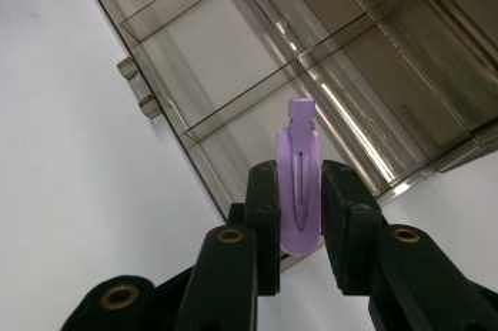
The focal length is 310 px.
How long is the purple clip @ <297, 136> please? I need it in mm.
approx. 46 mm
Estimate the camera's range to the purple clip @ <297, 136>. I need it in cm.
approx. 9.2 cm
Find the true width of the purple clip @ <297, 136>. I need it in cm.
approx. 1.2 cm
